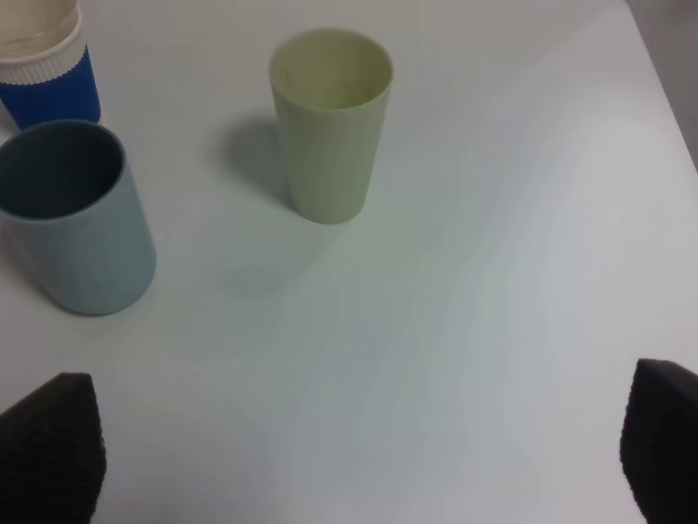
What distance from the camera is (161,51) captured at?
0.55 metres

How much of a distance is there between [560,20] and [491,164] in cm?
20.7

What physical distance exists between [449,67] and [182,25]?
9.16 inches

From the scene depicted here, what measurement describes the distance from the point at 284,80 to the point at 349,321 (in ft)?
0.48

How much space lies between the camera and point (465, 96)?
53.2cm

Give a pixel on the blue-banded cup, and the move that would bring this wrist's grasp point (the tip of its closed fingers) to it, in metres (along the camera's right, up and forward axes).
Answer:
(44, 66), offset (-0.193, 0.155, 0.293)

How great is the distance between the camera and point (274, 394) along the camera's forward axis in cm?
36.8

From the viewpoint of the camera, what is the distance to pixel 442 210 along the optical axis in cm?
45.7

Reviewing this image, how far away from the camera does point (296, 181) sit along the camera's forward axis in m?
0.42

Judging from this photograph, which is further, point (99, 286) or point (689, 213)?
point (689, 213)

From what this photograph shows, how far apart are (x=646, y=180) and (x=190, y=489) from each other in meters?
0.38

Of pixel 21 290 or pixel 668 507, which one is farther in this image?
pixel 21 290

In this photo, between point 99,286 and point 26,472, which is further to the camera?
point 99,286

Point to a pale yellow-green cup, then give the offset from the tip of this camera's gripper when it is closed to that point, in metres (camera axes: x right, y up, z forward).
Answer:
[329, 124], offset (-0.014, 0.107, 0.239)

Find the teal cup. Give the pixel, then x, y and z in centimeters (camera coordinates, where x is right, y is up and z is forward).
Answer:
[76,218], at (-12.9, 2.2, 31.8)

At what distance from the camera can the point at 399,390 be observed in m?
0.37

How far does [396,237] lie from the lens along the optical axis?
17.34 inches

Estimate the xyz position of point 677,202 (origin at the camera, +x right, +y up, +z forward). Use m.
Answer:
(0.235, 0.045, 0.470)

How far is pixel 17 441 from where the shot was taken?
3.68 inches

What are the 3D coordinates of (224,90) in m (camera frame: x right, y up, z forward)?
(-0.097, 0.139, 0.523)
